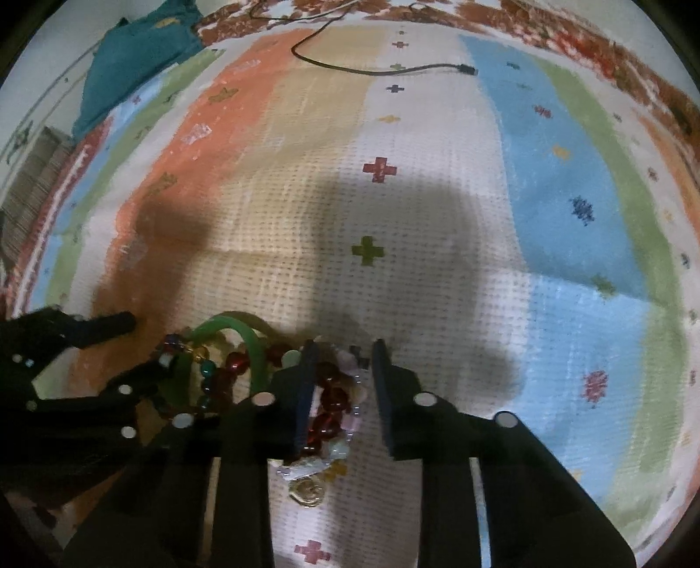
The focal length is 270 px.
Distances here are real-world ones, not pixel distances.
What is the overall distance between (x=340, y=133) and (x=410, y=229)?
0.094m

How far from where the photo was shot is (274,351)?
120 mm

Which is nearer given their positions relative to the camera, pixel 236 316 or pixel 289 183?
pixel 236 316

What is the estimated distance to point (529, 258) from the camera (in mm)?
119

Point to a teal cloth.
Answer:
(131,57)

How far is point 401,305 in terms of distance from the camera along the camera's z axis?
0.124 meters

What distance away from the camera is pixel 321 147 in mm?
166

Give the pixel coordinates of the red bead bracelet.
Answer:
[328,402]

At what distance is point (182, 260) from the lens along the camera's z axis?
0.504 ft

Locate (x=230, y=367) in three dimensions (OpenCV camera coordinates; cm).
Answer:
(-6.1, 4.2, 12.5)

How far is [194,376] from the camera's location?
0.131m

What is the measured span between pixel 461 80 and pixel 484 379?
25.5 centimetres

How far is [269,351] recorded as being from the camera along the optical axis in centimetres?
12.1

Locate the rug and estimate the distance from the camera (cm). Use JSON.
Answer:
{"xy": [569, 197], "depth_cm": 13.0}

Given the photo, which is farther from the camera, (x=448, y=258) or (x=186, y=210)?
(x=186, y=210)

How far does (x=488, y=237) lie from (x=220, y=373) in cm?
15.5

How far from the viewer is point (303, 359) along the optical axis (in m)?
0.096

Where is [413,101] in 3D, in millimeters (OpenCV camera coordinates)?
(52, -148, 175)

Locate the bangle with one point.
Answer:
(252, 345)

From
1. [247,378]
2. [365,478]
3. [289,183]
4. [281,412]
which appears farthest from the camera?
[289,183]

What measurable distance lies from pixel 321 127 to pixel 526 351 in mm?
196

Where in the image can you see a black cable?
(372,73)
